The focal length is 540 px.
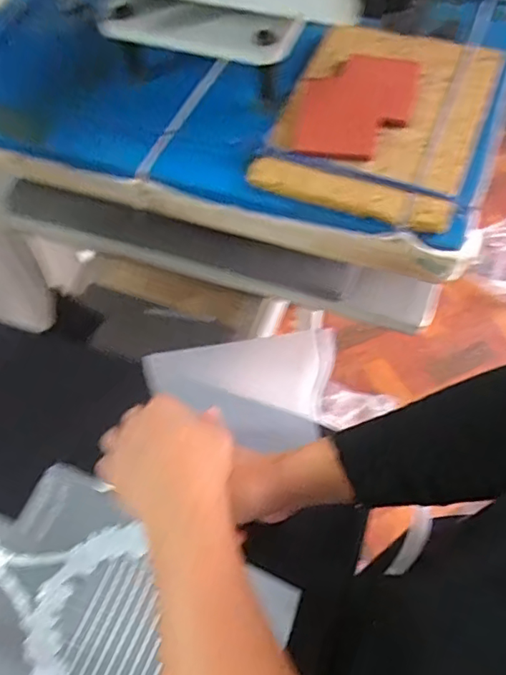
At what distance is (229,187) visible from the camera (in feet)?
1.783

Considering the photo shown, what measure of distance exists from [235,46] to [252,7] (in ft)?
0.114

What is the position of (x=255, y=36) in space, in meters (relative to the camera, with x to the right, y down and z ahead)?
(0.003, -0.283, 0.545)

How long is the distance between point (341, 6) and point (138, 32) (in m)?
0.207

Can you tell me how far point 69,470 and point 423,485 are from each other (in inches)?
13.20

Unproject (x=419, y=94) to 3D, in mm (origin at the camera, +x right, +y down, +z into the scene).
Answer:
(172, -248, 586)

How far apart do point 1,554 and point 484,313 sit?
1565 millimetres

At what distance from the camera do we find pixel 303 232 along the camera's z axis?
544mm

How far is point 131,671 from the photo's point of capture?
440mm

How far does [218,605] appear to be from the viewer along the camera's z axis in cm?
30.6

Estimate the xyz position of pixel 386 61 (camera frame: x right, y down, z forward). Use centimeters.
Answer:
(14.3, -29.1, 60.8)

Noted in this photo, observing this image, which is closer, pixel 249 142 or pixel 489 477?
pixel 489 477

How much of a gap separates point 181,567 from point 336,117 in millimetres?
437

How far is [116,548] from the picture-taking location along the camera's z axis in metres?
0.486

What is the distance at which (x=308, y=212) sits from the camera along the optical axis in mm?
528

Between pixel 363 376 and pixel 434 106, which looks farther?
pixel 363 376

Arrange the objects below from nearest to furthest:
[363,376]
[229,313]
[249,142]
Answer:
[249,142]
[229,313]
[363,376]

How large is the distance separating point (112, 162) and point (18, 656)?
1.636 feet

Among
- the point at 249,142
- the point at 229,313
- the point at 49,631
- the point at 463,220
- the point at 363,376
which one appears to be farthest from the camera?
the point at 363,376

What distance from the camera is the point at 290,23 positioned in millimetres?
521

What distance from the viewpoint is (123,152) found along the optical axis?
2.046ft

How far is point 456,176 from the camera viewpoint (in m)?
0.525

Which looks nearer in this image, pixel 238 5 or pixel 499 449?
pixel 499 449
